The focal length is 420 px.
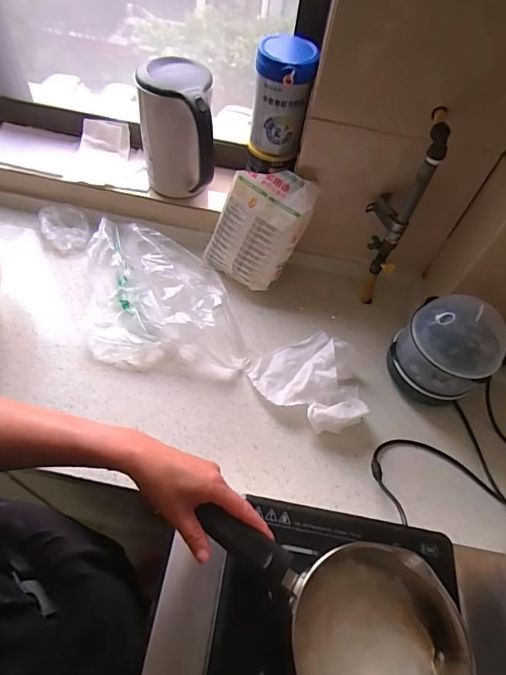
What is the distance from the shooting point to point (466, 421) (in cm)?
80.7

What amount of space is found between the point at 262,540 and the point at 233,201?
24.04 inches

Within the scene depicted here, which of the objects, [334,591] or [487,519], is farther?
[487,519]

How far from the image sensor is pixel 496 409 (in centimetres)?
85.0

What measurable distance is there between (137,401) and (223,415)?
0.503ft

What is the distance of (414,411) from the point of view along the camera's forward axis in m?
0.80

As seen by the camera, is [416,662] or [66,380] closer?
[416,662]

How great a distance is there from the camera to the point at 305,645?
454 mm

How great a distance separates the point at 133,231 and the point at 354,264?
48.4 cm

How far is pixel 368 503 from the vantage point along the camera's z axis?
68.9cm

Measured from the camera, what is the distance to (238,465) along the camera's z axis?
2.319ft

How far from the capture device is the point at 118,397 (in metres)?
0.75

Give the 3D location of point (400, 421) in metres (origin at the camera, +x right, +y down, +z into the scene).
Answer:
(0.265, 0.149, 0.774)

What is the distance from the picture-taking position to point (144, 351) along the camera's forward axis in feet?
2.51

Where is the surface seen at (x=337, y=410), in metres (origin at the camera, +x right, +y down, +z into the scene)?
(0.139, 0.120, 0.713)

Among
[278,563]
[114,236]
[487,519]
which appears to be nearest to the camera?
[278,563]

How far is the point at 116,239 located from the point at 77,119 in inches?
11.48

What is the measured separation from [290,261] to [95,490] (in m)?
0.67

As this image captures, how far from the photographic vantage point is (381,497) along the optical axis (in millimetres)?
697

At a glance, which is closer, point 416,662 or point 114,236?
point 416,662

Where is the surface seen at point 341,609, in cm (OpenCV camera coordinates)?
(9.5, 29.2, 47.5)

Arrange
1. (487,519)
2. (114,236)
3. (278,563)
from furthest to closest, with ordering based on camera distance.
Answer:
(114,236), (487,519), (278,563)

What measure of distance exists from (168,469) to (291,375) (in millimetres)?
412
